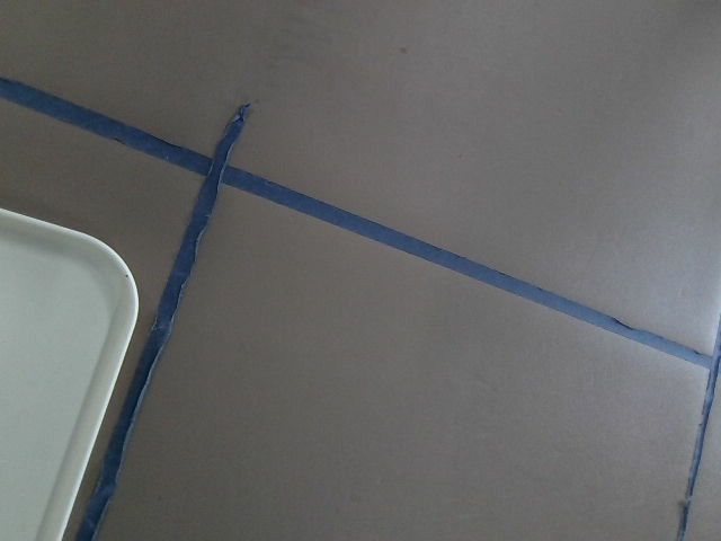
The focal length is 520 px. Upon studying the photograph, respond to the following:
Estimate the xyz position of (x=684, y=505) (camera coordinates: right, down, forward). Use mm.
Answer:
(245, 176, 395)

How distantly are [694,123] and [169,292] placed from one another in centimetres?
40.9

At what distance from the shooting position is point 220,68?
10.80 inches

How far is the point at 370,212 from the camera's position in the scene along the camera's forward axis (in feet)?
0.997

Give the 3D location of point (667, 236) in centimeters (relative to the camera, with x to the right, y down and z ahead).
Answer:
(23.2, -2.8, 39.6)

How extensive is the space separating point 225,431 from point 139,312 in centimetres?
7.5

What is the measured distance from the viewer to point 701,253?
1.344ft

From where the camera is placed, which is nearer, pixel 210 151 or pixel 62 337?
pixel 62 337

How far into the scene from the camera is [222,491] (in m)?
0.269

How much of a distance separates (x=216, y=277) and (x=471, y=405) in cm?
17.3

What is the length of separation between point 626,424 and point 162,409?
313mm

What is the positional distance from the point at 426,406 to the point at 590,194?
7.47 inches

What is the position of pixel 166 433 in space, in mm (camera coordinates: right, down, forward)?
(-96, 79, 259)

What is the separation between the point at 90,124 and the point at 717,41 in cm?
47.0

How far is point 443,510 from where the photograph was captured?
0.317m

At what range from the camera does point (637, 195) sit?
385mm

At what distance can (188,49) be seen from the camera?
26.9 cm

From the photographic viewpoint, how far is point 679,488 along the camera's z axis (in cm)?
39.3

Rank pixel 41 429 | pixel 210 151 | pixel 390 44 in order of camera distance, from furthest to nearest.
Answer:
pixel 390 44, pixel 210 151, pixel 41 429

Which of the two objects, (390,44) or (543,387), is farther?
(543,387)

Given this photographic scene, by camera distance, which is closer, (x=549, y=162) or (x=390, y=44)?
(x=390, y=44)

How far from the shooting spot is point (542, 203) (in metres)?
0.352

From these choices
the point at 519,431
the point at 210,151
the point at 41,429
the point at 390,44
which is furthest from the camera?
the point at 519,431
